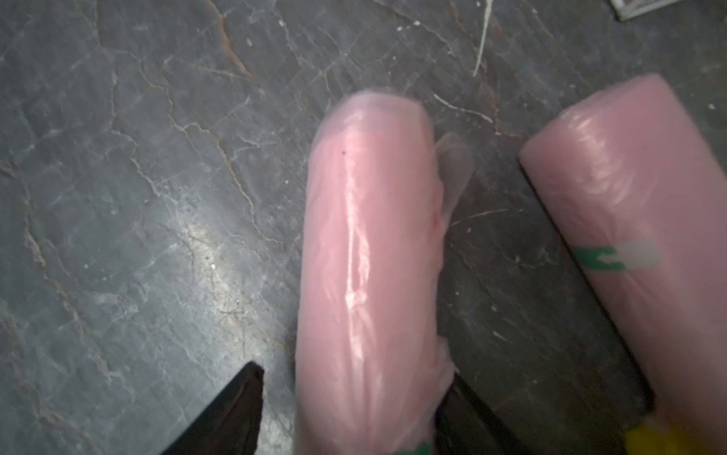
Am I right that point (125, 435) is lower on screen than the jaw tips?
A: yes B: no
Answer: A: yes
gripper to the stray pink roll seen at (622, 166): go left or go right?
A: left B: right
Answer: B: right
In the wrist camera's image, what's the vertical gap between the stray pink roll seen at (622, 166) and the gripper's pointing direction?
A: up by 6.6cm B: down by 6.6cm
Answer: A: up by 6.6cm
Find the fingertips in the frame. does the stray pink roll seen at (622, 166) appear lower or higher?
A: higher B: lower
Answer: A: higher
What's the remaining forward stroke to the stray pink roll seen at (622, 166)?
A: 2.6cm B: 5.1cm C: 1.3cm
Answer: A: 2.6cm
